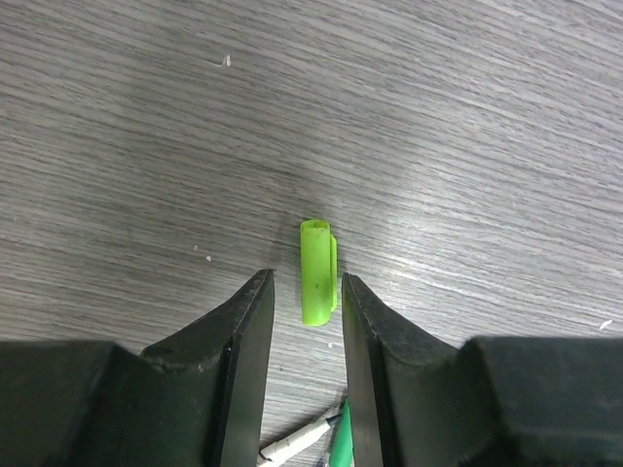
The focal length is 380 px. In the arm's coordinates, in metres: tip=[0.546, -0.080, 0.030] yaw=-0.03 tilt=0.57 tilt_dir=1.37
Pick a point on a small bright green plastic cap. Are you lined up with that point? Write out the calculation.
Small bright green plastic cap: pixel (318, 245)
Spot straight below the gripper: (306, 278)
Gap right in the image ≈ 0.004 m
Gap up in the image ≈ 0.015 m
Image right, in the arm's axes = (cos(yaw), sin(yaw)) = (cos(-0.03), sin(-0.03)) = (1.000, -0.030)
Image up, in the arm's axes = (-sin(yaw), cos(yaw)) = (0.030, 1.000)
Move = gap right × image right + gap up × image up = 0.004 × (1.000, -0.030) + 0.015 × (0.030, 1.000) = (0.004, 0.015) m
Goal = tip + move = (0.546, -0.080) + (0.004, 0.015) = (0.550, -0.065) m
Distance to move = √(0.004² + 0.015²) = 0.016 m
Lined up (within 0.02 m)? 0.016 < 0.02, so yes
